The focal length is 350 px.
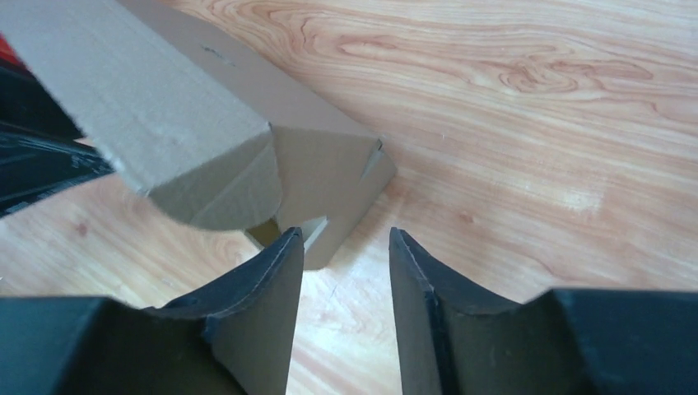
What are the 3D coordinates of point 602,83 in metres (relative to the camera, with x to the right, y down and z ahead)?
(0.157, -0.068, 0.213)

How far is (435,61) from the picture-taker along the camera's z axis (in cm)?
25.4

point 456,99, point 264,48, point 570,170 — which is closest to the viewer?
point 570,170

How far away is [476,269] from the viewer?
221 mm

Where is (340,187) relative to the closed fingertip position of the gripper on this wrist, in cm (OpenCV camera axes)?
(0.3, -2.3, 4.4)

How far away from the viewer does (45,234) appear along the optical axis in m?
0.377

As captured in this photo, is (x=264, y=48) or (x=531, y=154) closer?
(x=531, y=154)

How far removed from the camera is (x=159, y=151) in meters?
0.112

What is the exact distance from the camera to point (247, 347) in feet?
0.234

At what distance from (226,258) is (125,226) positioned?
0.412 ft

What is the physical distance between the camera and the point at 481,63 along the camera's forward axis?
0.241 meters

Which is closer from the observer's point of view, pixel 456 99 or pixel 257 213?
pixel 257 213

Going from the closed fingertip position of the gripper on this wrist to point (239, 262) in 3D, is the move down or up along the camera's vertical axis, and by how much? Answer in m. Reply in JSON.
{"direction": "down", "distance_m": 0.036}

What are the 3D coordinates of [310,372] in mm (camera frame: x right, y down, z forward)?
(-24, 125, 248)

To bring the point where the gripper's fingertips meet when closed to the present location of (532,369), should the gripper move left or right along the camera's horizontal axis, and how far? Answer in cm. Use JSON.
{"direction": "right", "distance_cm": 2.8}

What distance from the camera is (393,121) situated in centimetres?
25.7

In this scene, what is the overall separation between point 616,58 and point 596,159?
64 mm

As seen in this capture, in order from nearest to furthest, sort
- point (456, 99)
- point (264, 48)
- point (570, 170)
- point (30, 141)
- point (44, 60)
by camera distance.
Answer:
point (44, 60) < point (30, 141) < point (570, 170) < point (456, 99) < point (264, 48)

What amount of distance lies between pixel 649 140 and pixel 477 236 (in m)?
0.109

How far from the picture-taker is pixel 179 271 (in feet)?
0.999

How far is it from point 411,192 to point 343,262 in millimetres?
69

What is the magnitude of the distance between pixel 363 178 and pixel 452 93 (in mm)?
95

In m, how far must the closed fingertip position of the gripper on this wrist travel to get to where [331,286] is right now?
0.115

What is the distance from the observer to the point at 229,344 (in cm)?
6.1

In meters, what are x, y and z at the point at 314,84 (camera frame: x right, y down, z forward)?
(-0.025, -0.090, 0.287)

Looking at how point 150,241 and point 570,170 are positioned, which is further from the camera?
point 150,241

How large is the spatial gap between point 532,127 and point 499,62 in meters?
0.051
